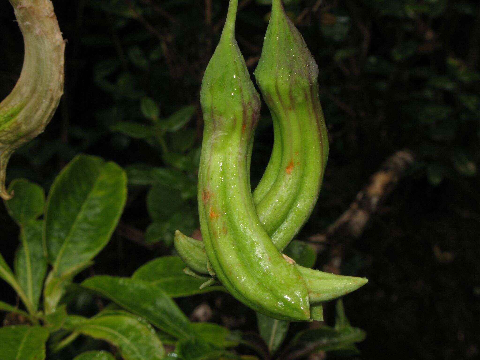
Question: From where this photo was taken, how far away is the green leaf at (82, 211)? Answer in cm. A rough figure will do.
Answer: 24

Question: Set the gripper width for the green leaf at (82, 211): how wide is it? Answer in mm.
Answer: 23

